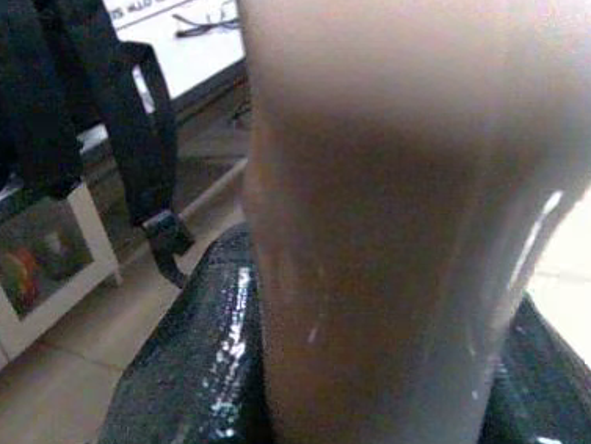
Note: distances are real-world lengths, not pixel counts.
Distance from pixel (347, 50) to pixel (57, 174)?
Just about 18.2 in.
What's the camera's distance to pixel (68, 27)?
The depth is 17.9 in.
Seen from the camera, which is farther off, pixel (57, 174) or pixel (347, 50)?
pixel (57, 174)
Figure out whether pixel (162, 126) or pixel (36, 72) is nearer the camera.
Pixel (36, 72) is closer to the camera.
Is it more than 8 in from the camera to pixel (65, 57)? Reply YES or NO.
YES
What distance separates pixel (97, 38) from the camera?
Estimated at 18.7 in.
